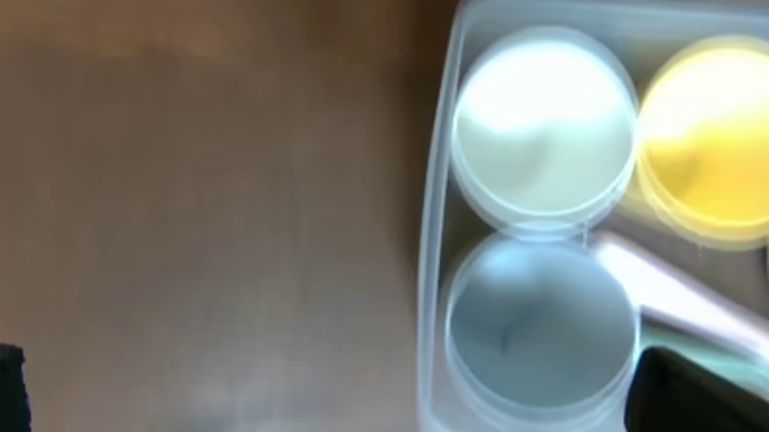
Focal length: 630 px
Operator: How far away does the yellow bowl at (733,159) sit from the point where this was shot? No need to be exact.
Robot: Looks like 28 cm.
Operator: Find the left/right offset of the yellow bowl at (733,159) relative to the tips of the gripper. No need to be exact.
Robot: About 19 cm right, I think.
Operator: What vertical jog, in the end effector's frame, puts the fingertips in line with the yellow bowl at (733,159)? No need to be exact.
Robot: The gripper should go 5 cm down.
